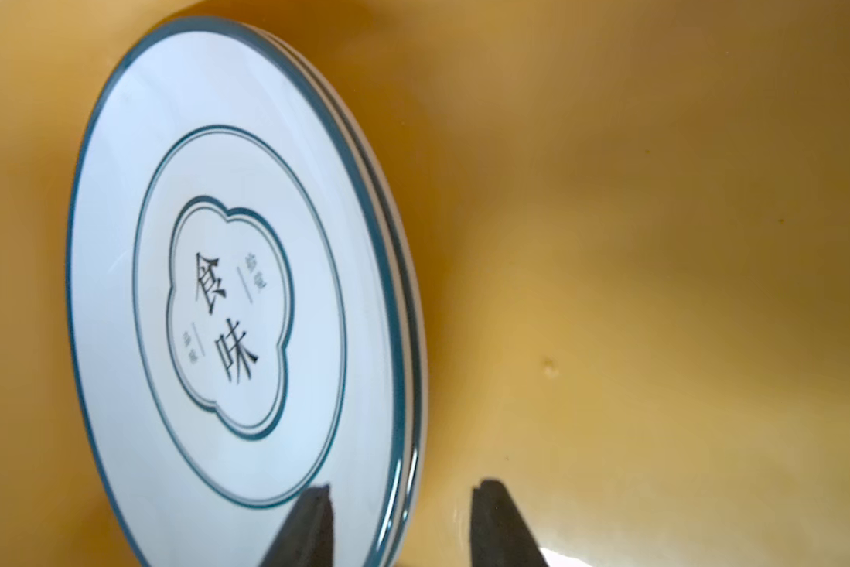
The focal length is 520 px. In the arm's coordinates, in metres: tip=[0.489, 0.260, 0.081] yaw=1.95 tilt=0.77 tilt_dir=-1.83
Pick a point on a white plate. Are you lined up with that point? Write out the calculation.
White plate: pixel (246, 336)
Where the gripper would land, going straight down: (531, 406)
Offset right in the picture ≈ -0.099 m
Offset up in the picture ≈ 0.006 m
Picture right, in the arm's axes = (cos(yaw), sin(yaw)) = (cos(1.95), sin(1.95)) = (-0.370, 0.929)
Picture up, in the arm's axes = (-sin(yaw), cos(yaw)) = (-0.929, -0.370)
Move = offset right × picture right + offset up × picture up = -0.099 × (-0.370, 0.929) + 0.006 × (-0.929, -0.370) = (0.031, -0.094) m
New position = tip + move = (0.489, 0.260) + (0.031, -0.094) = (0.520, 0.166) m
Distance to move = √(0.031² + (-0.094)²) = 0.099 m
Lined up (within 0.02 m)? 0.099 ≥ 0.02, so no
